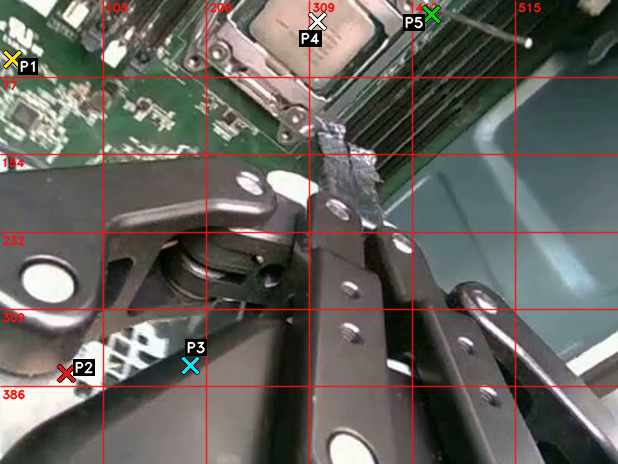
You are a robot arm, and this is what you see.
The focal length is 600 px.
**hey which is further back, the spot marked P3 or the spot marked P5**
The spot marked P5

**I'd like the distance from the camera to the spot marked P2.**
About 0.07 m

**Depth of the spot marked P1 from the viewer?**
About 0.26 m

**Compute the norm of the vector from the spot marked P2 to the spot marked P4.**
About 0.21 m

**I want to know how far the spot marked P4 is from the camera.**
About 0.25 m

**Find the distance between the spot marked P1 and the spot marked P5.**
About 0.19 m

